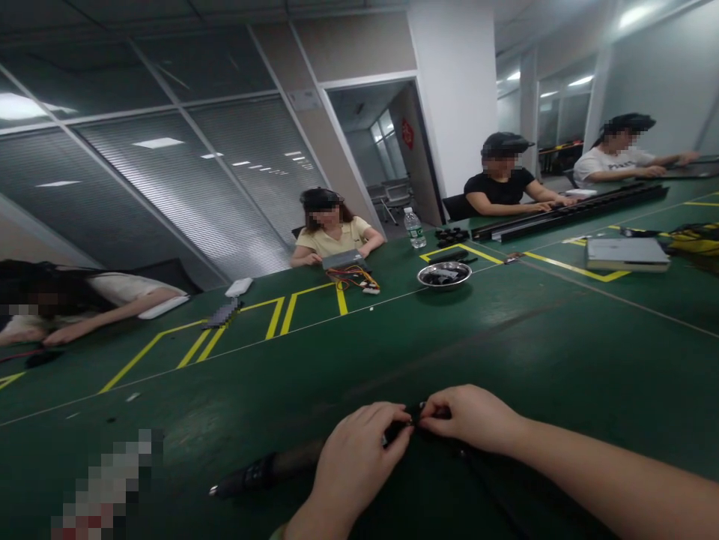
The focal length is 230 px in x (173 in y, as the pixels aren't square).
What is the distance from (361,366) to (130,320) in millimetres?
1202

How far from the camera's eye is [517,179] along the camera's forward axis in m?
1.189

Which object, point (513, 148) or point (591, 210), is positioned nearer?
point (591, 210)

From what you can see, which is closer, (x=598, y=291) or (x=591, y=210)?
(x=598, y=291)

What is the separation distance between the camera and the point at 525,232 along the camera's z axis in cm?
78.9

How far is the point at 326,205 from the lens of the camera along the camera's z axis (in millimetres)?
1295

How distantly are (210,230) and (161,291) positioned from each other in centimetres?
287.9

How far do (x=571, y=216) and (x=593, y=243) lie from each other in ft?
1.039

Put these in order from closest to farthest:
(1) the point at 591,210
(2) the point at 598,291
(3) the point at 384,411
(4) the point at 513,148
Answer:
(3) the point at 384,411, (2) the point at 598,291, (1) the point at 591,210, (4) the point at 513,148

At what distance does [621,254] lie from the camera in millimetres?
466

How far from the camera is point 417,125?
2428 millimetres

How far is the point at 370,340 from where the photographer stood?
539mm

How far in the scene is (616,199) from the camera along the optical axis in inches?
30.04

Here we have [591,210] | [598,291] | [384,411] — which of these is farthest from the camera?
[591,210]

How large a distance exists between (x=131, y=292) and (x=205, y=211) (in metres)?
3.062

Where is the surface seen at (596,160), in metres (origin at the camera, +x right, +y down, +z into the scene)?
(1.586, -0.990, 1.248)

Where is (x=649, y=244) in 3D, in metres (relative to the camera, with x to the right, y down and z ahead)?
(0.768, -0.090, 0.466)

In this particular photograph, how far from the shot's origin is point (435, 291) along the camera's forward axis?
0.653 meters

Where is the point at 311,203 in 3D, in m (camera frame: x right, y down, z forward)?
(-0.234, -0.451, 1.263)

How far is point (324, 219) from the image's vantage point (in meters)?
1.325

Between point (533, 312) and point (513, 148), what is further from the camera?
point (513, 148)

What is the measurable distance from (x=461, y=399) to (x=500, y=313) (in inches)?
11.16

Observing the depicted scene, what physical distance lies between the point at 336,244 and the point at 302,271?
309 mm
